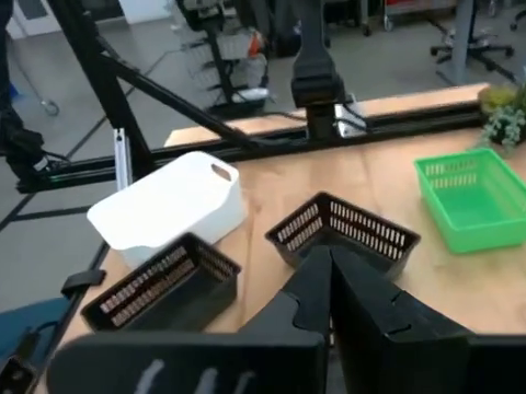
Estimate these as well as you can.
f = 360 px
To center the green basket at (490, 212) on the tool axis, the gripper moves 25.1 centimetres to the right and 12.7 centimetres down.
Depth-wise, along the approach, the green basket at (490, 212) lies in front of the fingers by 33.9 centimetres.
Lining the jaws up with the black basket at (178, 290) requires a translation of 15.9 centimetres to the left and 21.2 centimetres down.
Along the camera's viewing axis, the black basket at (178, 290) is 45.2 centimetres out.
